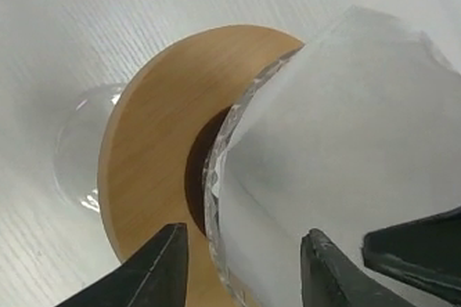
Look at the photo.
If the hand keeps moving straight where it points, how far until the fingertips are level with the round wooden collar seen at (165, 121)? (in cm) 5.8 cm
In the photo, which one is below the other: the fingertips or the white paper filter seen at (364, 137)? the fingertips
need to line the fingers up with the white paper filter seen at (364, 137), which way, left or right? right
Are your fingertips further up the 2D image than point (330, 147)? no
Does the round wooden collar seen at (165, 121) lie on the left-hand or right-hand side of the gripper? left
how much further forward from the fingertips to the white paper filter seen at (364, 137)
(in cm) 3.6 cm
